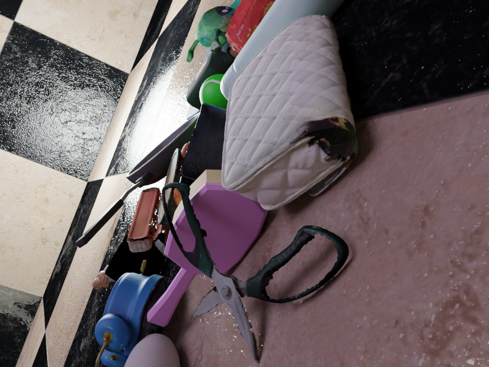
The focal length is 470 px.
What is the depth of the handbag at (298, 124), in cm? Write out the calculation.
Edges: (291, 23), (291, 201)
Physical size across the line of sight ≈ 18.4 cm
Apparent size = 201 − 23 = 178 px
Depth = focal length × physical size / apparent size = 470 × 18.4 / 178 = 48.6 cm
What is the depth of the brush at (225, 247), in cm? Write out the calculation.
Edges: (238, 194), (147, 321)
Physical size across the line of sight ≈ 18.5 cm
Apparent size = √((238 − 147)² + (321 − 194)²) = 156 px
Depth = focal length × physical size / apparent size = 470 × 18.5 / 156 = 55.7 cm
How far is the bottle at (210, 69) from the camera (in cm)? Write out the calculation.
Edges: (228, 47), (188, 103)
Physical size across the line of sight ≈ 11.6 cm
Apparent size = √((228 − 188)² + (103 − 47)²) = 69 px
Depth = focal length × physical size / apparent size = 470 × 11.6 / 69 = 79.0 cm
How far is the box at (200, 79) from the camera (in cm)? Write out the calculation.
Edges: (227, 44), (187, 118)
Physical size across the line of sight ≈ 16.6 cm
Apparent size = √((227 − 187)² + (118 − 44)²) = 84 px
Depth = focal length × physical size / apparent size = 470 × 16.6 / 84 = 92.9 cm
